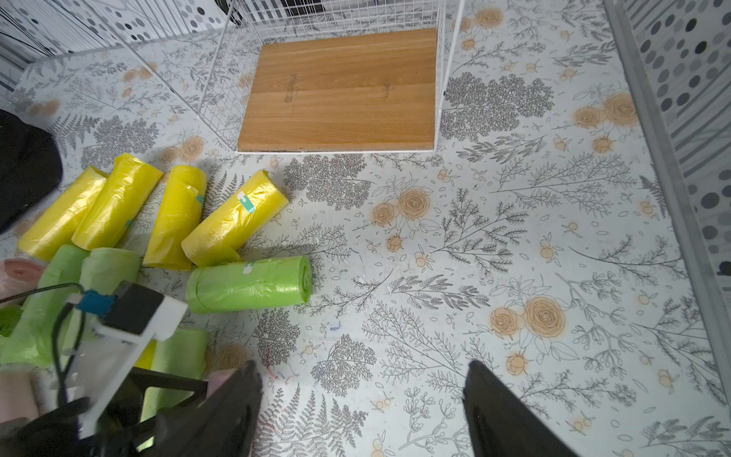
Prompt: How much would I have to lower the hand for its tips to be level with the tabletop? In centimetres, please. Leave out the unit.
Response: 20.8

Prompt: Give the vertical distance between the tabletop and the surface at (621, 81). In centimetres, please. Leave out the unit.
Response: 0.0

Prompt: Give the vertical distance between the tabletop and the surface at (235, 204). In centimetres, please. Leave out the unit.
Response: 4.9

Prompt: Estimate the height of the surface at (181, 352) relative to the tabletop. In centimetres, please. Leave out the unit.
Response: 3.7

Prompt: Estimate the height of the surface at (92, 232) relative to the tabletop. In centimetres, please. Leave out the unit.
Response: 3.9

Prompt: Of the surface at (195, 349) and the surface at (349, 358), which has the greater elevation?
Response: surface at (195, 349)

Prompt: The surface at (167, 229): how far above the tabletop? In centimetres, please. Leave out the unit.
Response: 4.4

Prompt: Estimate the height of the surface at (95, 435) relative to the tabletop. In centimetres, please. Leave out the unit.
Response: 13.9

